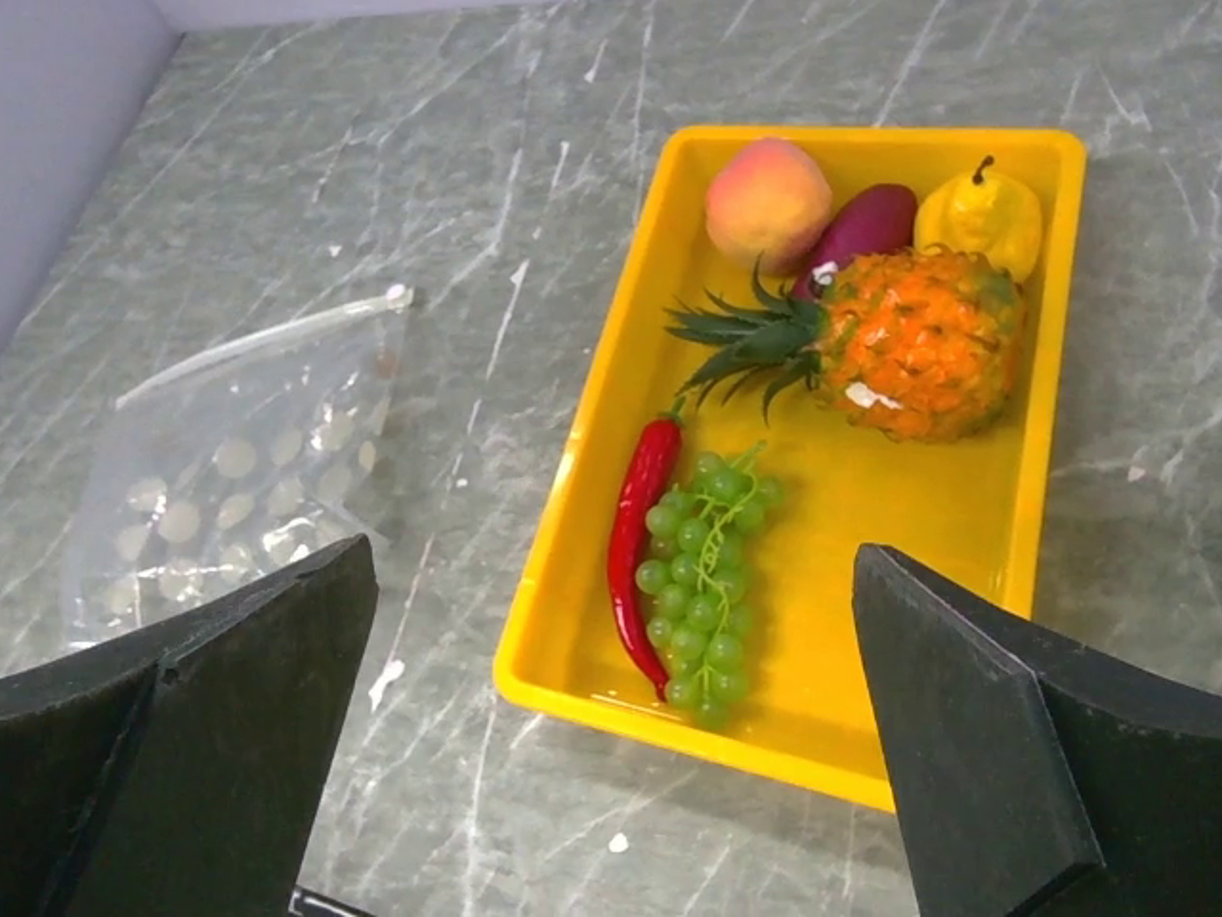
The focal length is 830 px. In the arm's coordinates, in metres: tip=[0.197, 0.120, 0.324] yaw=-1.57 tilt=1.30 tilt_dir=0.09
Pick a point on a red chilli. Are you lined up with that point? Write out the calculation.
Red chilli: pixel (655, 457)
Spot straight below the gripper: (817, 732)
Gap right in the image ≈ -0.078 m
Gap up in the image ≈ 0.152 m
Image right, in the arm's axes = (cos(yaw), sin(yaw)) = (cos(-1.57), sin(-1.57)) = (0.001, -1.000)
Image up, in the arm's axes = (-sin(yaw), cos(yaw)) = (1.000, 0.001)
Move = gap right × image right + gap up × image up = -0.078 × (0.001, -1.000) + 0.152 × (1.000, 0.001) = (0.152, 0.078) m
Goal = tip + move = (0.197, 0.120) + (0.152, 0.078) = (0.349, 0.198) m
Distance to move = √(0.152² + 0.078²) = 0.171 m
Lined up (within 0.02 m)? 0.171 ≥ 0.02, so no
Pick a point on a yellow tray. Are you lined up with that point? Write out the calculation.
Yellow tray: pixel (948, 501)
Spot straight below the gripper: (817, 732)
Gap right in the image ≈ 0.080 m
Gap up in the image ≈ 0.119 m
Image right, in the arm's axes = (cos(yaw), sin(yaw)) = (cos(-1.57), sin(-1.57)) = (0.001, -1.000)
Image up, in the arm's axes = (-sin(yaw), cos(yaw)) = (1.000, 0.001)
Move = gap right × image right + gap up × image up = 0.080 × (0.001, -1.000) + 0.119 × (1.000, 0.001) = (0.119, -0.080) m
Goal = tip + move = (0.197, 0.120) + (0.119, -0.080) = (0.316, 0.040) m
Distance to move = √(0.119² + (-0.080)²) = 0.143 m
Lined up (within 0.02 m)? 0.143 ≥ 0.02, so no
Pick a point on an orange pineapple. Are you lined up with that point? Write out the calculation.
Orange pineapple: pixel (902, 348)
Spot straight below the gripper: (817, 732)
Gap right in the image ≈ 0.064 m
Gap up in the image ≈ 0.168 m
Image right, in the arm's axes = (cos(yaw), sin(yaw)) = (cos(-1.57), sin(-1.57)) = (0.001, -1.000)
Image up, in the arm's axes = (-sin(yaw), cos(yaw)) = (1.000, 0.001)
Move = gap right × image right + gap up × image up = 0.064 × (0.001, -1.000) + 0.168 × (1.000, 0.001) = (0.168, -0.064) m
Goal = tip + move = (0.197, 0.120) + (0.168, -0.064) = (0.365, 0.056) m
Distance to move = √(0.168² + (-0.064)²) = 0.180 m
Lined up (within 0.02 m)? 0.180 ≥ 0.02, so no
